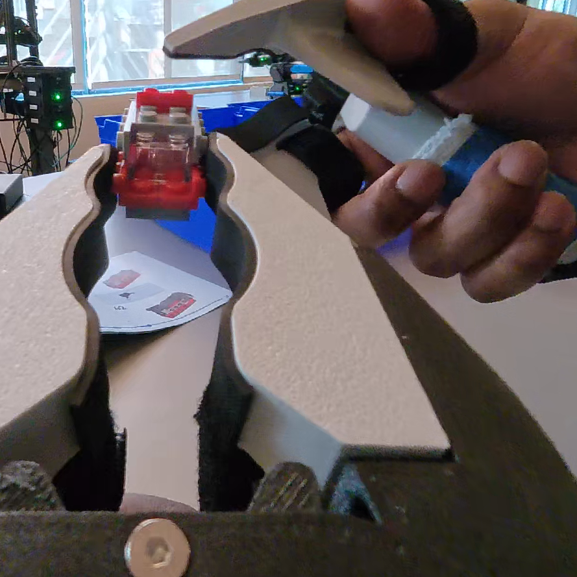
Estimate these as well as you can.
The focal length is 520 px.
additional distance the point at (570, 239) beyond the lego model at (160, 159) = 0.081 meters
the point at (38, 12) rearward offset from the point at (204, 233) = 2.114 meters
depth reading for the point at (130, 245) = 0.483 meters
